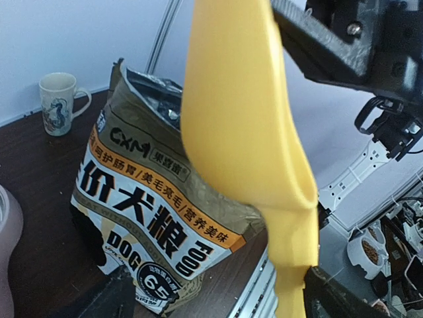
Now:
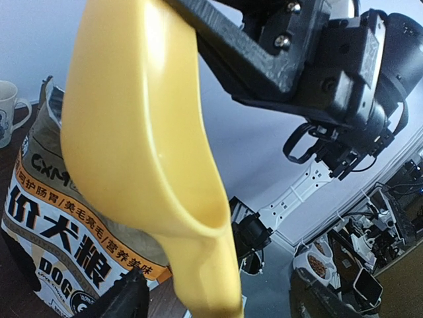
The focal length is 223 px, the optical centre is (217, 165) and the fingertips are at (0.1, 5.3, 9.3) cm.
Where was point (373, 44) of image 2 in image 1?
out of view
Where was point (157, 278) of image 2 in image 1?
[230, 247]
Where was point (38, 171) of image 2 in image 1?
[116, 144]
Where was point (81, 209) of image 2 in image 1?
[159, 179]
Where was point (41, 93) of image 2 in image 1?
[114, 74]
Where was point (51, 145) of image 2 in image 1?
[132, 118]
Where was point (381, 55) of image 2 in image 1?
out of view
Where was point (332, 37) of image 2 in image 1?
[394, 20]
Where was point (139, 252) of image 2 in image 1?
[217, 219]
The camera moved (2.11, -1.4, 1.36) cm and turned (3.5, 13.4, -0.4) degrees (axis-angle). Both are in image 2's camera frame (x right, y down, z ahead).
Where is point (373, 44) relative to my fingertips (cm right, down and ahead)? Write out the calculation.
Match in image 1: out of view, so can't triangulate
Depth ≈ 7.5 cm
Right of the camera ≈ 7.2 cm
Down from the camera ≈ -5.6 cm
From the fingertips = (right, down, depth) − fingertips = (7.2, -5.6, 7.5) − (0.1, 5.3, 9.3) = (7.1, -10.9, -1.8) cm
Between the fingers? no
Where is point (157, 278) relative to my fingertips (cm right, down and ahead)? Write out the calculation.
Match in image 1: (230, 247)
Lens distortion: too large to triangulate
Depth ≈ 18.0 cm
Right of the camera ≈ -5.4 cm
Down from the camera ≈ 10.2 cm
From the fingertips = (right, down, depth) − fingertips = (-5.4, 10.2, 18.0) − (0.1, 5.3, 9.3) = (-5.5, 4.9, 8.7) cm
Between the fingers? no
